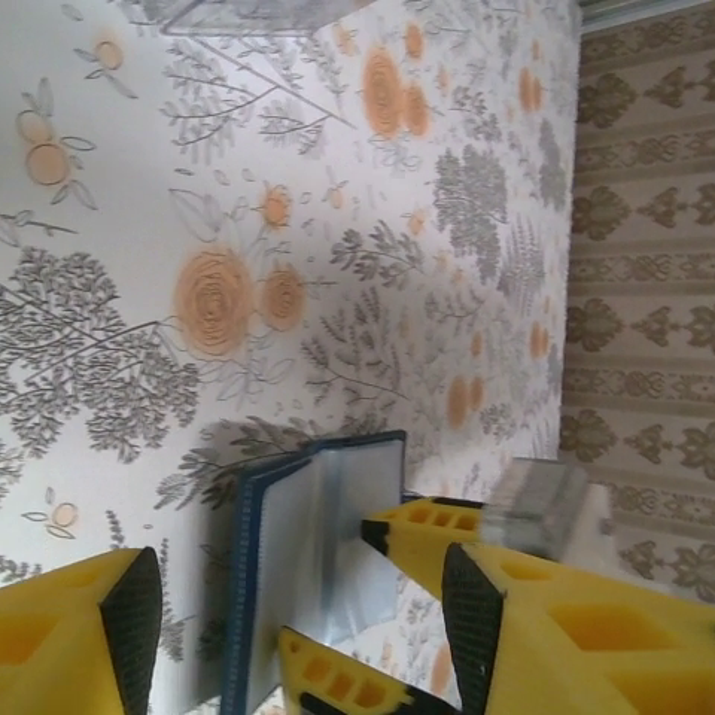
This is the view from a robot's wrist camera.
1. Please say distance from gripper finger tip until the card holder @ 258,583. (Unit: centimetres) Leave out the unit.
13.8
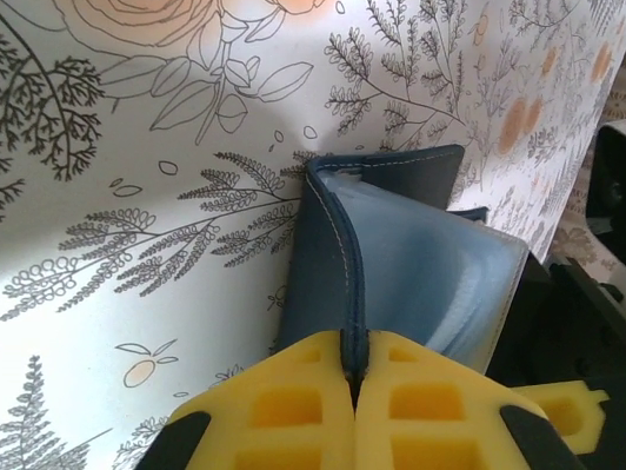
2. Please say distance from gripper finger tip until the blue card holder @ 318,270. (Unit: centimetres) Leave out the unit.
4.4
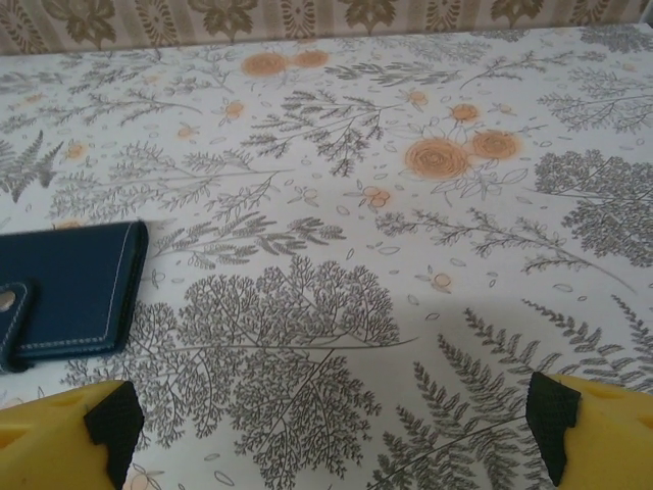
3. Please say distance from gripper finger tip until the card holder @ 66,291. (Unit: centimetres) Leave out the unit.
16.3
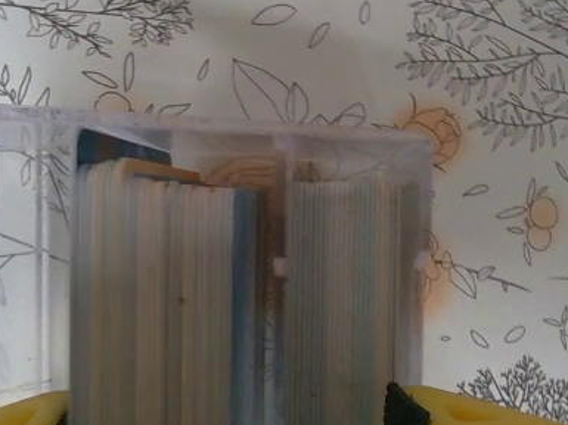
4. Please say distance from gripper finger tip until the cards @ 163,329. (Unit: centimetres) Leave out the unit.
2.2
